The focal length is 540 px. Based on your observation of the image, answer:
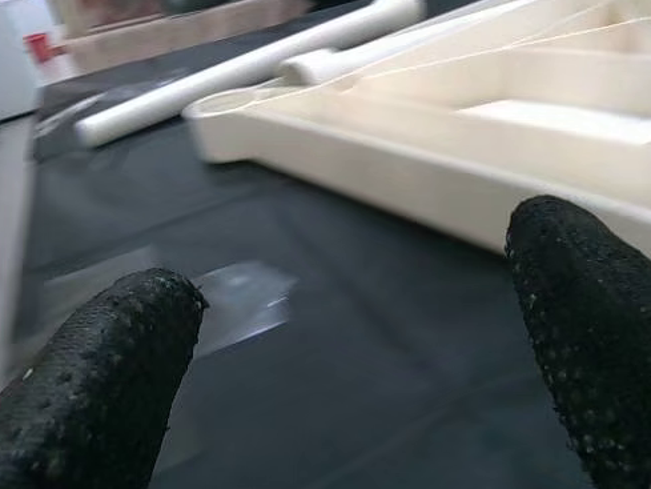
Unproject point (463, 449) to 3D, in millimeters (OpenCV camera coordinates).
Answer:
(42, 63, 165)

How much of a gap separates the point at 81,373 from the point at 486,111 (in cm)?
34.8

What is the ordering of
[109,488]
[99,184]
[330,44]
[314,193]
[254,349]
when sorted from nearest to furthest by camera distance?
[109,488] → [254,349] → [314,193] → [99,184] → [330,44]

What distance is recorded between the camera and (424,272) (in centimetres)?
24.2

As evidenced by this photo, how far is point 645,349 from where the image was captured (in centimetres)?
6.2

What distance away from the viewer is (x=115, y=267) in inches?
11.58

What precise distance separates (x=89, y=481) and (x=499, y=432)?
5.38 inches

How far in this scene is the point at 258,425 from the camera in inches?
7.33

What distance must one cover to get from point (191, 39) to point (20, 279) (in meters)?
1.063

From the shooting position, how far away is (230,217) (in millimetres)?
320

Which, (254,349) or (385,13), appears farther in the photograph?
(385,13)

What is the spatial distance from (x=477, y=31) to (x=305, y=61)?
135 mm

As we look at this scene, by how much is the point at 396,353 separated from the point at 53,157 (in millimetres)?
403

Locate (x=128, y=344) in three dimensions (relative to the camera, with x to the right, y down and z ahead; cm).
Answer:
(-2.7, 1.3, 7.2)

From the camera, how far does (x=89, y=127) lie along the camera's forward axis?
473 millimetres

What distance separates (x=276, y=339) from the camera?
8.75 inches

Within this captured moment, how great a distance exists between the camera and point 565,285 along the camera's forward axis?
0.077 meters

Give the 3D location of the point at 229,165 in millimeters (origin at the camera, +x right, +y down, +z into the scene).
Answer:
(-70, -57, 388)

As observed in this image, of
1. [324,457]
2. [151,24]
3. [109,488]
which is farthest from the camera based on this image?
[151,24]

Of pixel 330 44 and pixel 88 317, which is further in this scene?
pixel 330 44

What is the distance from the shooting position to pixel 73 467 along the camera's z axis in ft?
0.196

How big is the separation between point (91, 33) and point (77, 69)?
3.54 inches

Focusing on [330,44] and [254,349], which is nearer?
[254,349]
